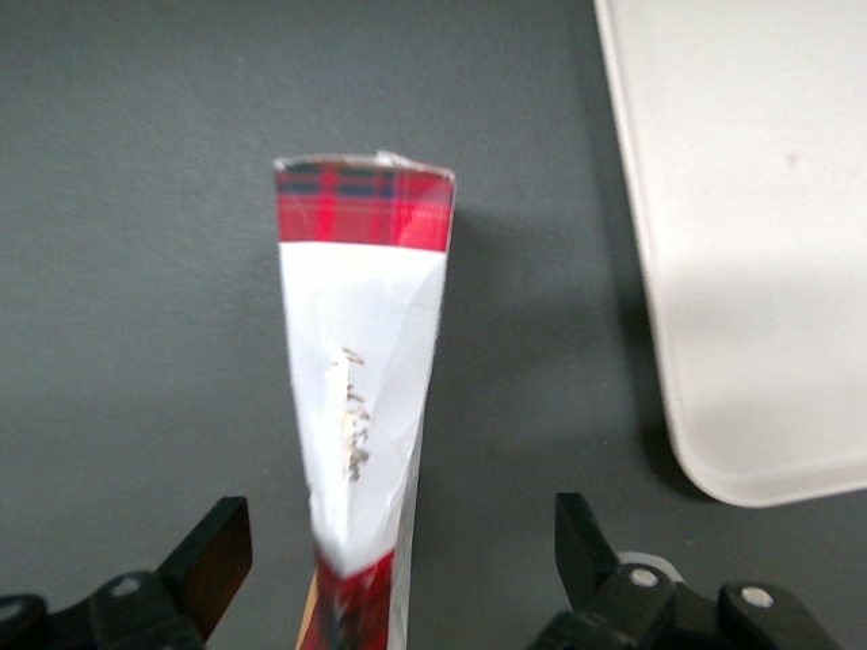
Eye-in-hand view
from the fingertips, is the cream tray near (760, 244) under 10 in away
Return JSON. -> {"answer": true}
Compute the up-down displacement of the box near (358, 366) from the gripper's pointing axis in the gripper's own frame. I need it in inches. Return JSON. Use signs: + is up. -> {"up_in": 2.1}
I'd like the distance from the camera to the box near (358, 366). I need it in inches. Return JSON. -> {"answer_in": 4.3}
How far must the arm move sideways so the gripper is aligned with the box near (358, 366), in inches? Return JSON. Count right as positive. -> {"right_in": -0.2}
